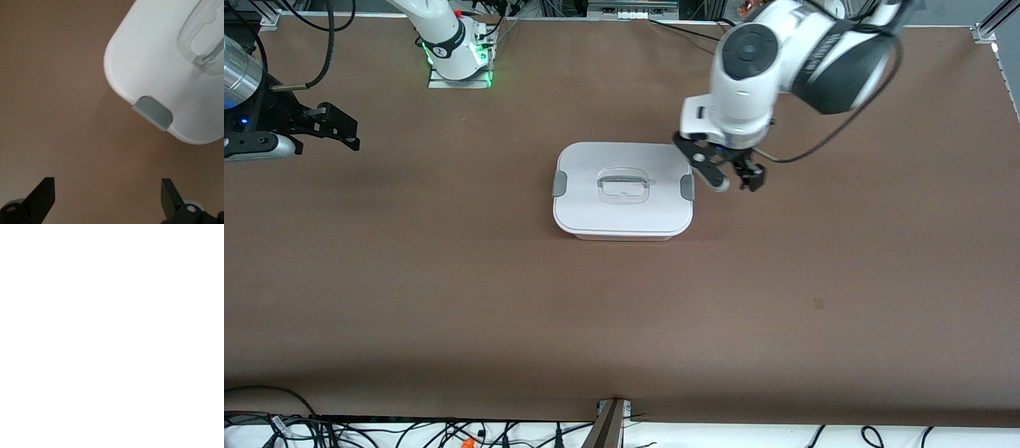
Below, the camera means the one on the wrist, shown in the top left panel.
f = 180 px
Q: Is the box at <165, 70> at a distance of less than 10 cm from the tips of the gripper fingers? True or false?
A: False
